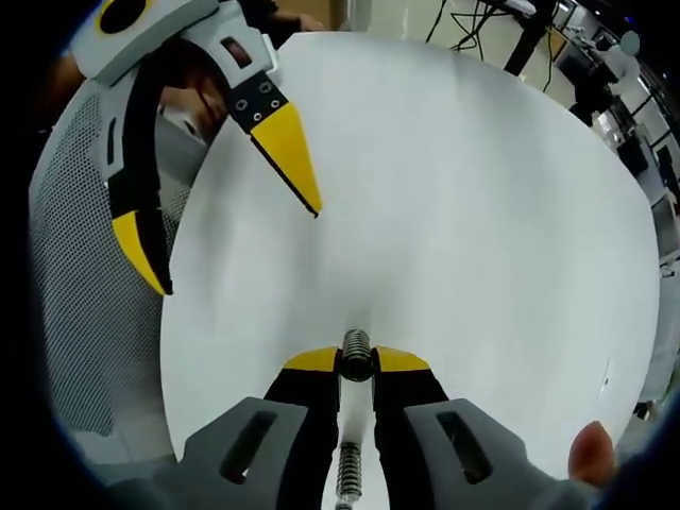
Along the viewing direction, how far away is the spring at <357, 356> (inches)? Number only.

4.0

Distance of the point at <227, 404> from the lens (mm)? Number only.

128

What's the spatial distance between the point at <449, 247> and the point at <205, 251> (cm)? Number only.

18.8

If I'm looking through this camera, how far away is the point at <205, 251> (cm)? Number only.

15.4

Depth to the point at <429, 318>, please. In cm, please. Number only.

14.3

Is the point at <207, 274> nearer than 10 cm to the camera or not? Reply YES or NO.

NO

